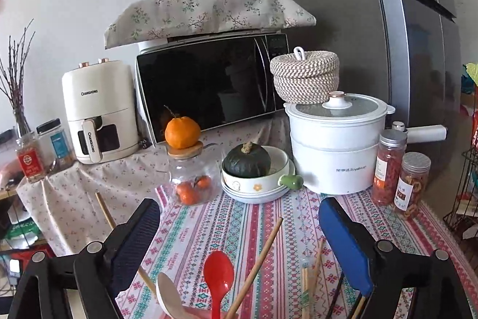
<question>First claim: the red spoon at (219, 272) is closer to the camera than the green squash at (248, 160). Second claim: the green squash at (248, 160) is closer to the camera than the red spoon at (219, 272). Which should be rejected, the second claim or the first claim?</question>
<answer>the second claim</answer>
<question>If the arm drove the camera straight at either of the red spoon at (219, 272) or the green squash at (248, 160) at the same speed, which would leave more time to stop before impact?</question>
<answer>the green squash</answer>
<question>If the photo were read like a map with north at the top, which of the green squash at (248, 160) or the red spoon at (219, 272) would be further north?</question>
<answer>the green squash</answer>
